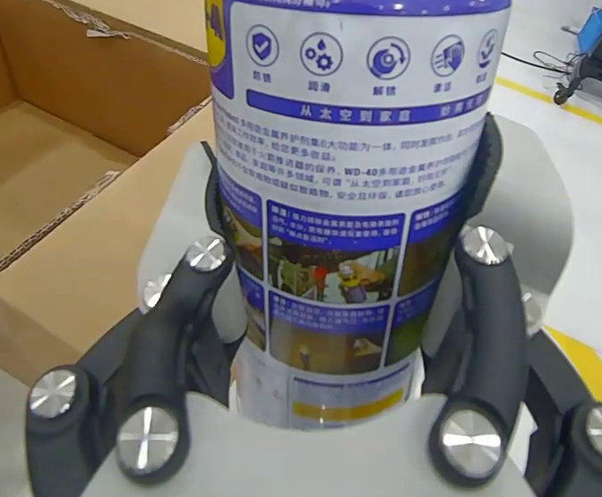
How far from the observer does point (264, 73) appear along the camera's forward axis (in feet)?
0.23

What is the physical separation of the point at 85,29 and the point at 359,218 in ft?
1.35

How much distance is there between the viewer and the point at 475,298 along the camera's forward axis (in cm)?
7.9

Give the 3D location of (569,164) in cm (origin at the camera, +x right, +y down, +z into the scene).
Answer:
(112.3, -33.2, 168.8)

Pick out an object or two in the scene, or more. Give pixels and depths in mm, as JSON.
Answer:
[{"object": "spray can", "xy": [351, 92], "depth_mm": 67}]

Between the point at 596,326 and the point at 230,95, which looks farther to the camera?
the point at 596,326

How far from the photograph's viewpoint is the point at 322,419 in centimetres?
12.3

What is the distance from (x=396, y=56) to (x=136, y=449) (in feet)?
0.22

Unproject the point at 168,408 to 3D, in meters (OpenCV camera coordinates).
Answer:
(-0.019, 0.023, 0.069)

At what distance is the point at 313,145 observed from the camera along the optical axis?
0.07m

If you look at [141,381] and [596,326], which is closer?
[141,381]

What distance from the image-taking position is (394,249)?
89 millimetres

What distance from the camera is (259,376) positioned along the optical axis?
12.0 cm

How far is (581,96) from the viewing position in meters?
2.11

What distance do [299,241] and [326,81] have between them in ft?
0.11

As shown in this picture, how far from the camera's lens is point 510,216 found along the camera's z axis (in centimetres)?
8.6

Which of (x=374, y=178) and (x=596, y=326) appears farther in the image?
(x=596, y=326)

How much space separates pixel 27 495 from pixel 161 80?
12.54 inches
